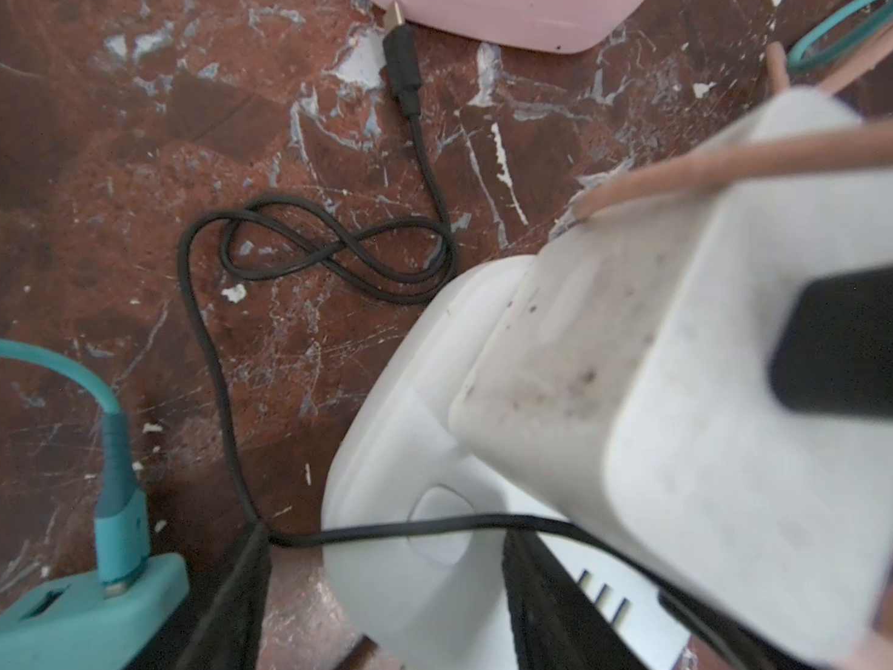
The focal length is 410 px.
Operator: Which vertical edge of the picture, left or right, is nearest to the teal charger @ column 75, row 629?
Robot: left
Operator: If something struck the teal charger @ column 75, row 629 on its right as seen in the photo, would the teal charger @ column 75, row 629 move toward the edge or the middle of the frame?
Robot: the edge
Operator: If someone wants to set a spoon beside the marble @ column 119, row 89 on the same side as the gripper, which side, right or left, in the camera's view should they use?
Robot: right
